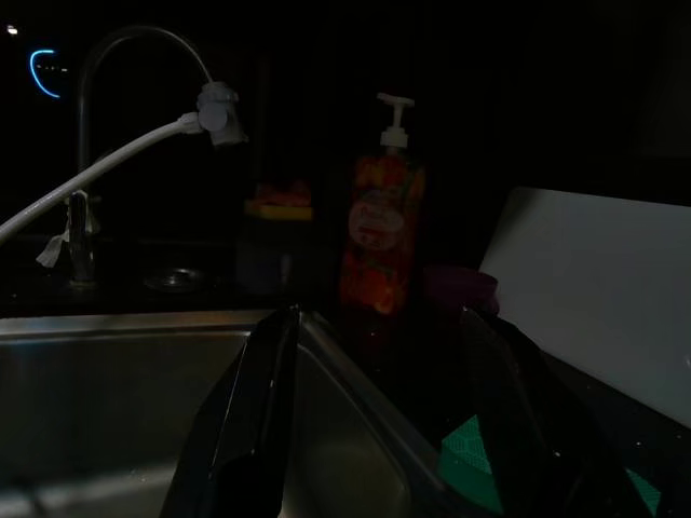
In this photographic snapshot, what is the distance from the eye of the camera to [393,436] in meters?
0.350

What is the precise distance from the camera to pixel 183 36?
42.1 cm

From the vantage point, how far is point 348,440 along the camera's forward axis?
1.305 ft

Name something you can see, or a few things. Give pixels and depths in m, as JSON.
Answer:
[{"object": "green sponge", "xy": [475, 463], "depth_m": 0.243}]

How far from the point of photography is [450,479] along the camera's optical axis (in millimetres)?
254

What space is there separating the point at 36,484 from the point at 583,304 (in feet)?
2.110

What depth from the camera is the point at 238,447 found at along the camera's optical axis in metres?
0.066

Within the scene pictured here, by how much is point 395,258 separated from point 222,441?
490mm

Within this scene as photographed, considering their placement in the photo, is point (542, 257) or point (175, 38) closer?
point (175, 38)

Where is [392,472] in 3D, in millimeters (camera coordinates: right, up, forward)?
(35, -172, 332)

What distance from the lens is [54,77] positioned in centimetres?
50.3

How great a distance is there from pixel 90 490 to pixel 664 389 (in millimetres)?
621

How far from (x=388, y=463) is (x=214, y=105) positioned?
0.350 metres

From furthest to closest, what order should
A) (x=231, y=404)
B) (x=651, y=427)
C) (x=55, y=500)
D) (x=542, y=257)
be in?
(x=542, y=257) → (x=55, y=500) → (x=651, y=427) → (x=231, y=404)

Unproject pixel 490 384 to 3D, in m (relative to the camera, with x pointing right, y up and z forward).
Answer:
(0.030, -0.028, 0.090)

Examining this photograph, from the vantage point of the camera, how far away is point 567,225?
0.548 metres

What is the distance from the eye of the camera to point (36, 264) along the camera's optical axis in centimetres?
53.4

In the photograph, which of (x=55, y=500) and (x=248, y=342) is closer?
(x=248, y=342)
